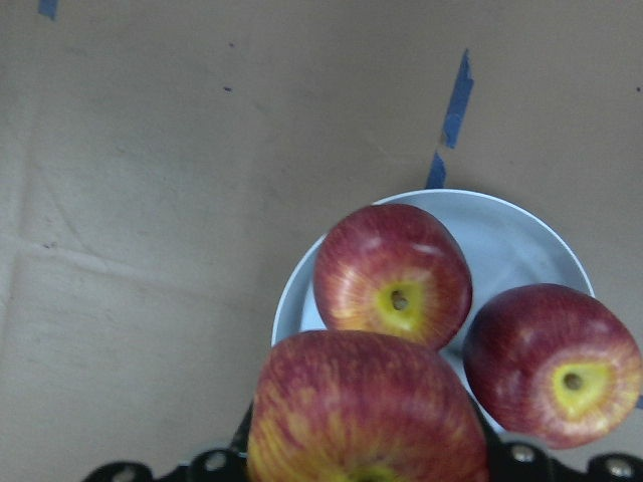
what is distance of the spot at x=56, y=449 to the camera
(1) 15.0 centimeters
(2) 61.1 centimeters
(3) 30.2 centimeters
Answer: (3)
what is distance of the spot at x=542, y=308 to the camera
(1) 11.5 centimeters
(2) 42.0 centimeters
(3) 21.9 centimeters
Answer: (3)
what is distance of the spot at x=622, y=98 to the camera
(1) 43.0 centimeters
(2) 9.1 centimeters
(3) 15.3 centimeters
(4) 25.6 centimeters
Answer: (4)
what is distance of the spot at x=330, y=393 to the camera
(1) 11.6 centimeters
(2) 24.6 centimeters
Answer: (1)
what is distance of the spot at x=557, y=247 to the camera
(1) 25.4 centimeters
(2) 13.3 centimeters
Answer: (1)
